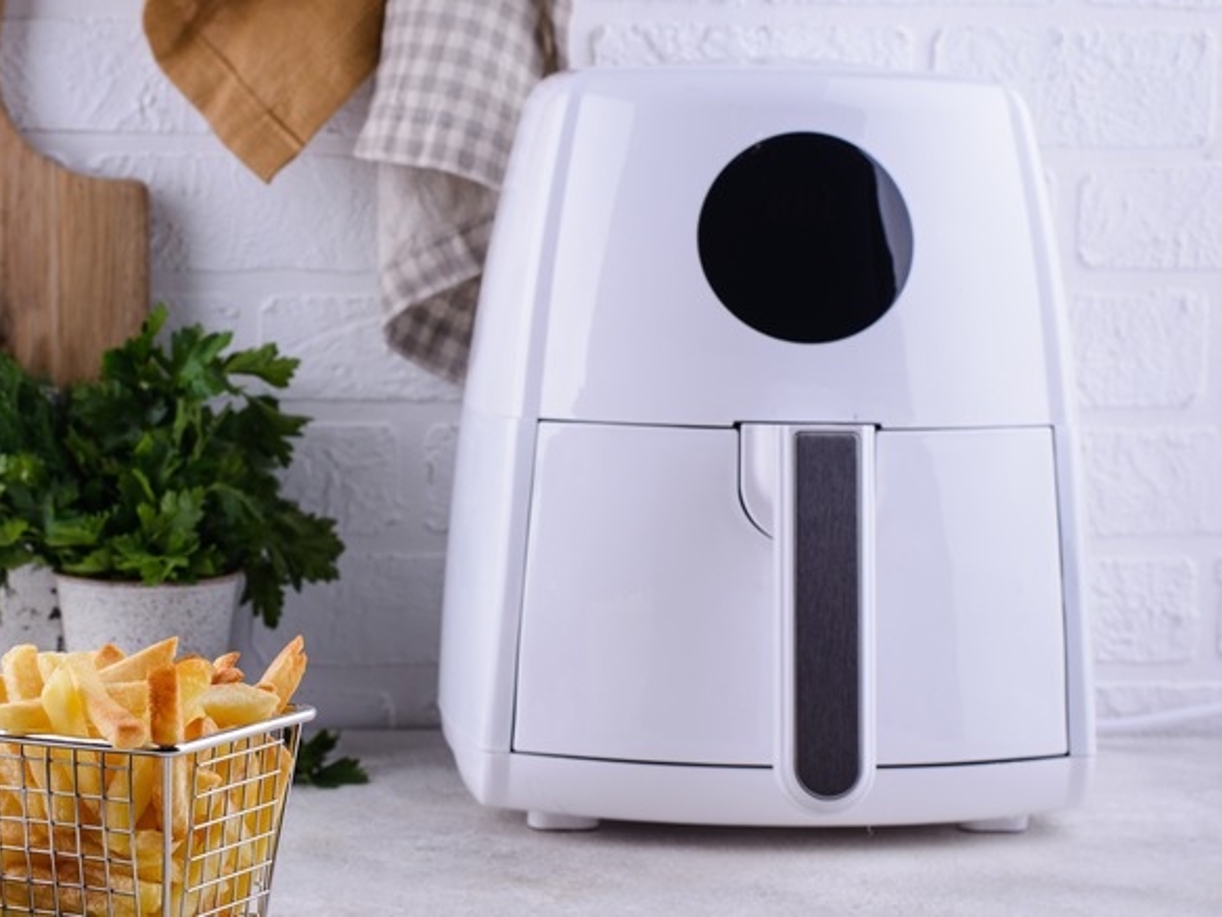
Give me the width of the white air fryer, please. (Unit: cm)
Approximately 27.9 centimeters.

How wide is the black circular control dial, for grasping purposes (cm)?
About 9.4 centimeters across.

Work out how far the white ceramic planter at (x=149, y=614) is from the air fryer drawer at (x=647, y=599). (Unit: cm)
25.5 centimeters

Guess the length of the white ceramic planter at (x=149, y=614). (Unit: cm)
8.6 centimeters, roughly.

